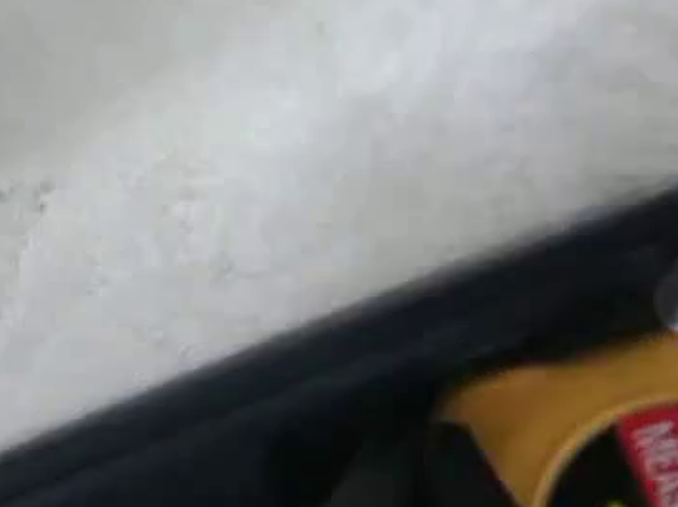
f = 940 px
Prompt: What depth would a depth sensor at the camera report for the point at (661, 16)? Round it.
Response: Approx. 14 centimetres.

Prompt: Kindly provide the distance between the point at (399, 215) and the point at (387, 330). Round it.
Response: Approx. 2 centimetres.

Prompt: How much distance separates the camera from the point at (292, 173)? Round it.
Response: Approx. 15 centimetres.

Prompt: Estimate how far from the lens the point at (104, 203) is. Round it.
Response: Approx. 15 centimetres.

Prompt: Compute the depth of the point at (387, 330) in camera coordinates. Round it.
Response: Approx. 13 centimetres.

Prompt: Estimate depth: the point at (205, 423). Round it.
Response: Approx. 15 centimetres.

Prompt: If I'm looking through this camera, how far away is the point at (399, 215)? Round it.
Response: Approx. 15 centimetres.

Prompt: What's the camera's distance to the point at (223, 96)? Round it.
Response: Approx. 15 centimetres.

